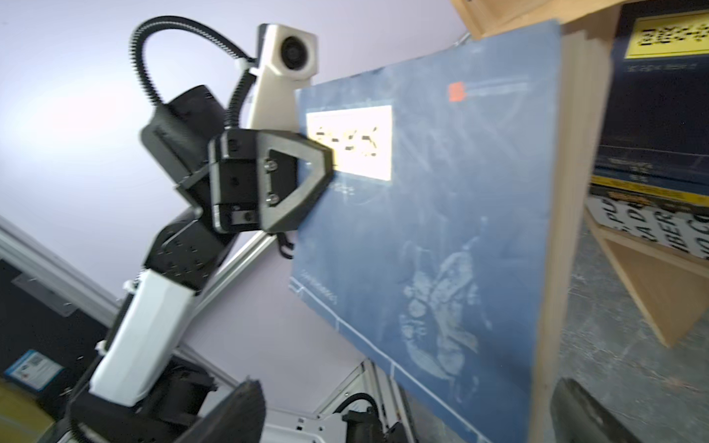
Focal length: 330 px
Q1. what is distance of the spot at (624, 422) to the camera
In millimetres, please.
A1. 363

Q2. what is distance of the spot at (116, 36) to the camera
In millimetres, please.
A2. 616

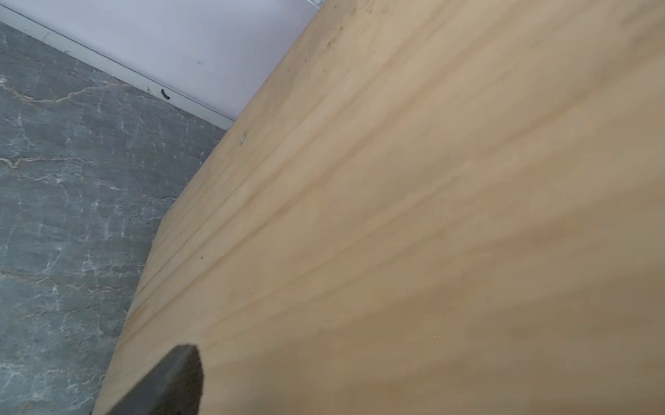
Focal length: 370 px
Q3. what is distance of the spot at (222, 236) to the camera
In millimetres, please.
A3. 192

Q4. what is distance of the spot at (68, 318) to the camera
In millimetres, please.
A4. 323

